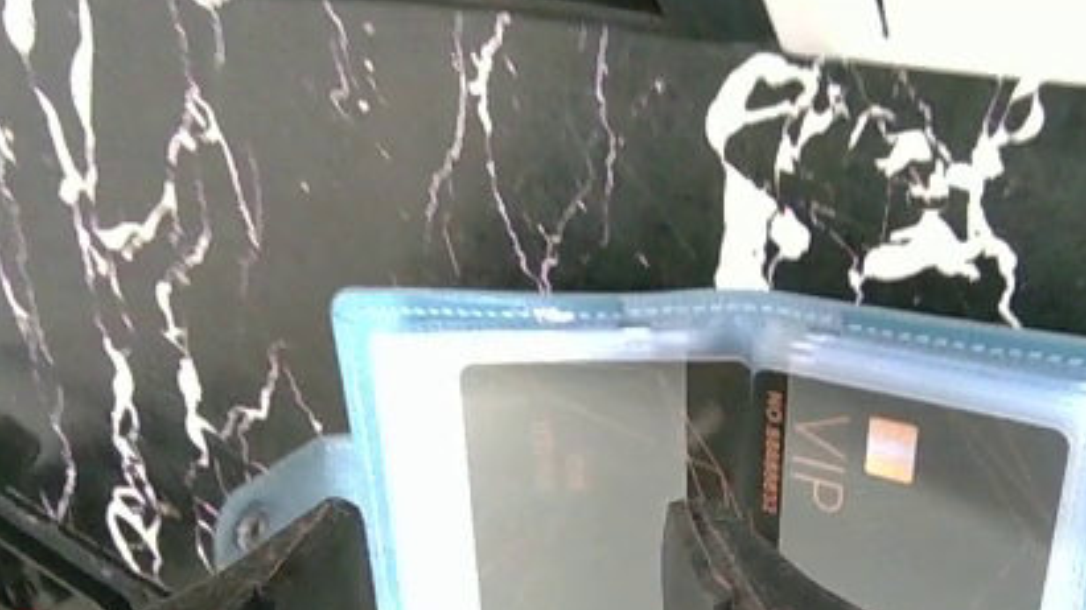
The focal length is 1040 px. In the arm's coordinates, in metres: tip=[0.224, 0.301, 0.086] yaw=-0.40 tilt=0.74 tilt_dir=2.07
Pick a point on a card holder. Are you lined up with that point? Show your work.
Card holder: at (984, 481)
Spot straight below the gripper: (687, 389)
Gap right in the image ~ 0.053 m
Gap up in the image ~ -0.004 m
Image right, in the arm's axes = (cos(yaw), sin(yaw)) = (cos(-0.40), sin(-0.40)) = (0.921, -0.389)
Image up, in the arm's axes = (-sin(yaw), cos(yaw)) = (0.389, 0.921)
Move = gap right * image right + gap up * image up = 0.053 * (0.921, -0.389) + (-0.004) * (0.389, 0.921) = (0.047, -0.024) m
Goal = tip + move = (0.224, 0.301) + (0.047, -0.024) = (0.271, 0.277) m
Length of the move = sqrt(0.047**2 + (-0.024)**2) = 0.053 m
Lined up (within 0.02 m)? 0.053 >= 0.02, so no
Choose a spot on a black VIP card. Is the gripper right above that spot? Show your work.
Black VIP card: at (915, 508)
Spot straight below the gripper: (687, 389)
Gap right in the image ~ 0.042 m
Gap up in the image ~ -0.013 m
Image right, in the arm's axes = (cos(yaw), sin(yaw)) = (cos(-0.40), sin(-0.40)) = (0.921, -0.389)
Image up, in the arm's axes = (-sin(yaw), cos(yaw)) = (0.389, 0.921)
Move = gap right * image right + gap up * image up = 0.042 * (0.921, -0.389) + (-0.013) * (0.389, 0.921) = (0.034, -0.028) m
Goal = tip + move = (0.224, 0.301) + (0.034, -0.028) = (0.258, 0.273) m
Length of the move = sqrt(0.034**2 + (-0.028)**2) = 0.044 m
Lined up (within 0.02 m)? 0.044 >= 0.02, so no
